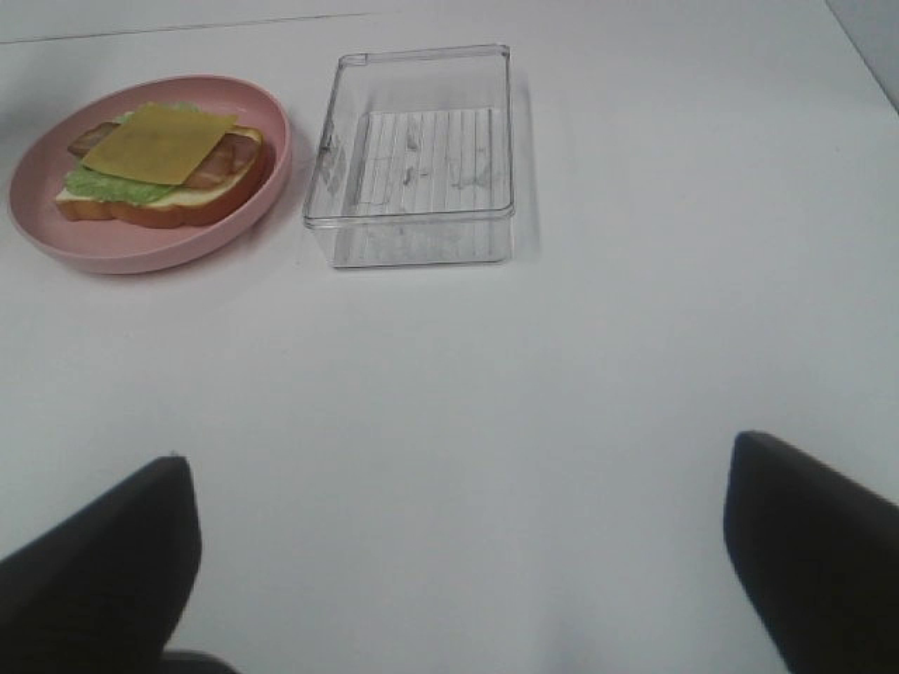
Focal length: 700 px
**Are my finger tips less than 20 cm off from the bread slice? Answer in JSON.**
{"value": false}

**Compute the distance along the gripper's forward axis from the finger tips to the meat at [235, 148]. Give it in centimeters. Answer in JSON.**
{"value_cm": 42.4}

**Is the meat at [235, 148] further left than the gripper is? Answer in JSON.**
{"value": true}

